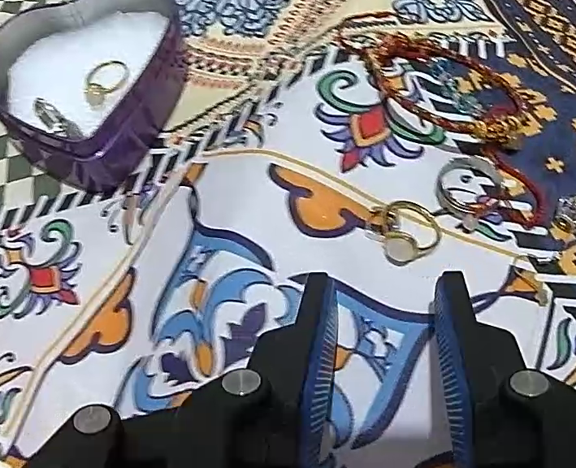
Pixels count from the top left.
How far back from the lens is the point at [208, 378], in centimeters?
12.5 cm.
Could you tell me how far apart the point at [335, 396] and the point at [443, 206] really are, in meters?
0.068 m.
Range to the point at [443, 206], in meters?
0.150 m.
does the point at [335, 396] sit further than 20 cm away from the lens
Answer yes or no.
No.
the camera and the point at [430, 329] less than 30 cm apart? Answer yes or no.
Yes.
